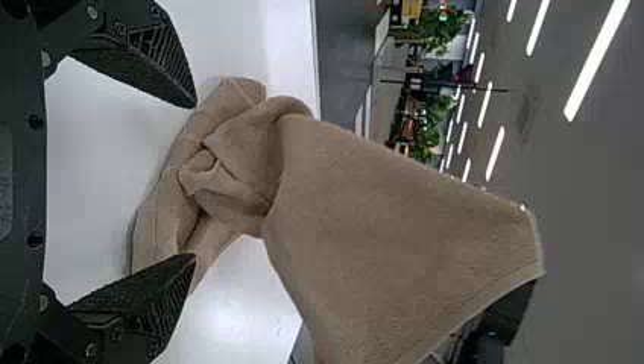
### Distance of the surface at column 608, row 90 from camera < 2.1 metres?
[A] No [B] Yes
A

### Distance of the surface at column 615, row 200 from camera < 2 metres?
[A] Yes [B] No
B

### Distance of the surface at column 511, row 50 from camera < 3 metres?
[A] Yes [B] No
B

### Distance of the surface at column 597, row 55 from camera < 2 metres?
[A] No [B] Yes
A

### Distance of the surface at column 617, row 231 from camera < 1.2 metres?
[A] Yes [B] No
B

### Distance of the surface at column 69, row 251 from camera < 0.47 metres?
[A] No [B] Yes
B

